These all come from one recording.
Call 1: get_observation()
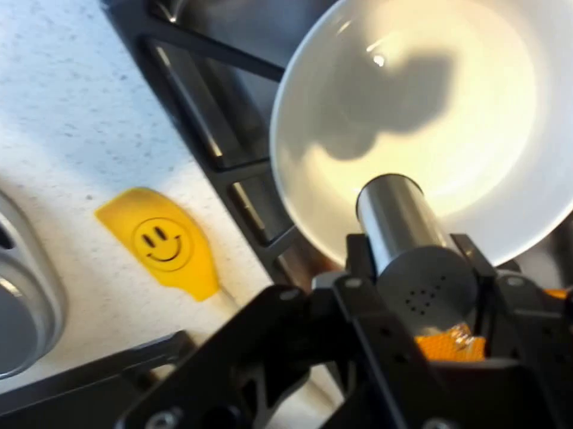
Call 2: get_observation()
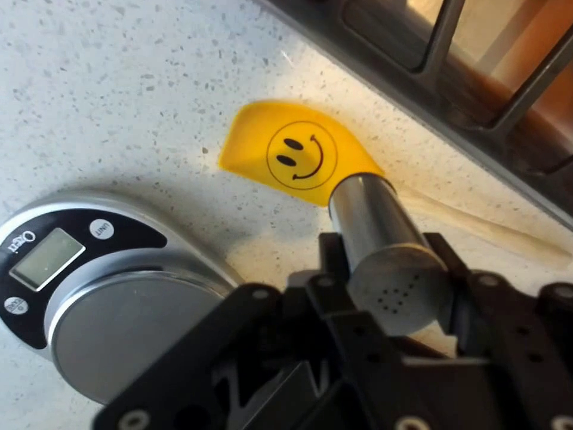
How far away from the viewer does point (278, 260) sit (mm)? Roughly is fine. The z-distance from the camera to point (278, 260) is 356mm.
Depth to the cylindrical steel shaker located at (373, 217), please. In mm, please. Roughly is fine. From the lens, the cylindrical steel shaker located at (373, 217) is about 157mm away.
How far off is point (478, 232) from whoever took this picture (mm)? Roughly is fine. From the lens, point (478, 232) is about 349mm away.
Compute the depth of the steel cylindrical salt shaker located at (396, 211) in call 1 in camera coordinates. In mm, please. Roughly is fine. Measured from the camera, the steel cylindrical salt shaker located at (396, 211) in call 1 is 158mm away.
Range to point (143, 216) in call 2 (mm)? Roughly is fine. The distance from the camera to point (143, 216) in call 2 is 300mm.
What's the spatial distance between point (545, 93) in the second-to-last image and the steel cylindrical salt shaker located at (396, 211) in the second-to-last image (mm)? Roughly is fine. The vector from point (545, 93) in the second-to-last image to the steel cylindrical salt shaker located at (396, 211) in the second-to-last image has a length of 158mm.
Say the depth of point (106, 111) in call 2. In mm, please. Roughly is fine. In camera coordinates, point (106, 111) in call 2 has a depth of 283mm.
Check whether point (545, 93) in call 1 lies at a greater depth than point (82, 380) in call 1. no
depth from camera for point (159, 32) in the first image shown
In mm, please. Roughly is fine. Point (159, 32) in the first image shown appears at a camera distance of 264mm.
